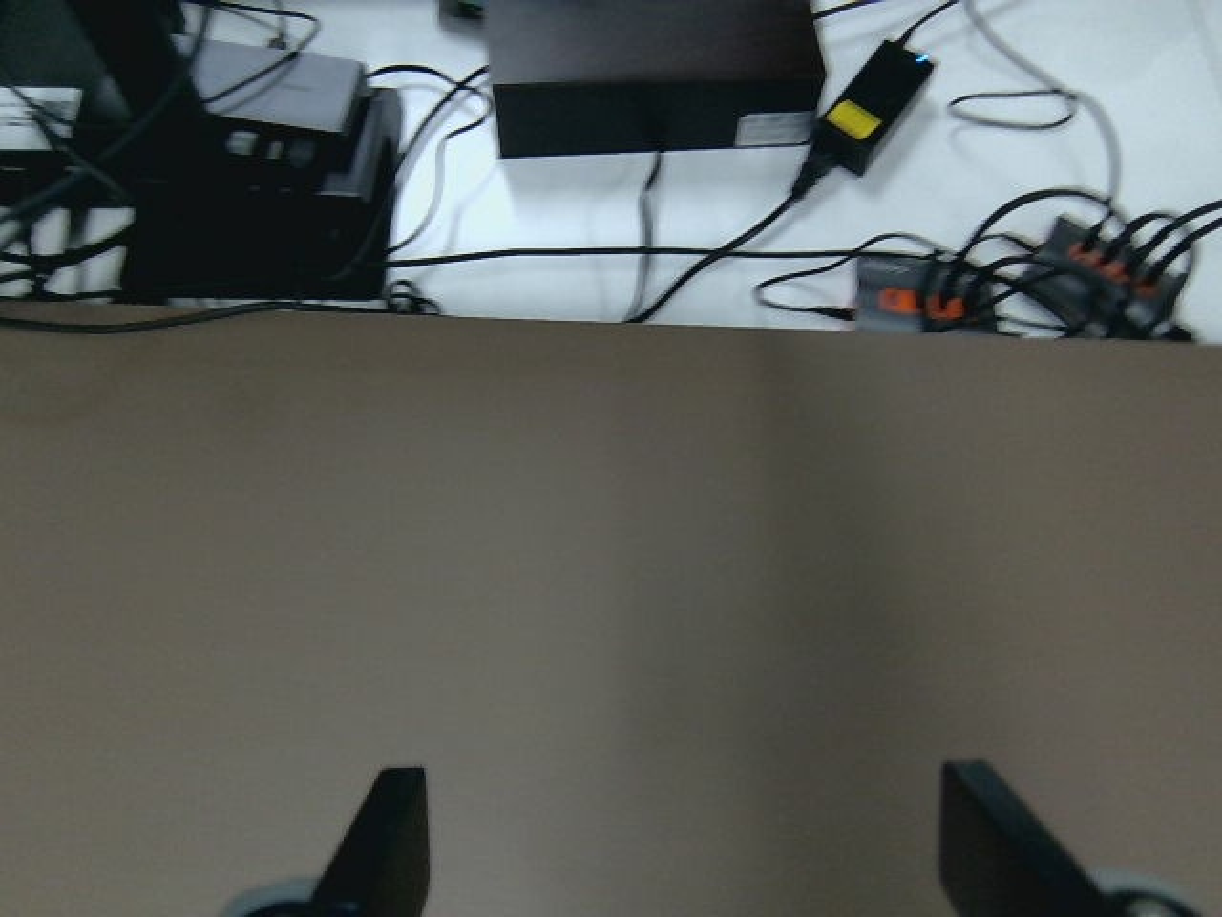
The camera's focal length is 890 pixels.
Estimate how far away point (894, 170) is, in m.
0.668
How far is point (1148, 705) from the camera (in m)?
0.459
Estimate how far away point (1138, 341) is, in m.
0.552
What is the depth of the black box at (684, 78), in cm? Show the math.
Physical span ≈ 22.8 cm
Opposite edges: (493, 78), (823, 78)
Apparent span = 823 - 493 = 330 px
Distance from the camera = focal length · physical span / apparent span = 890 · 22.8 / 330 = 61.5 cm
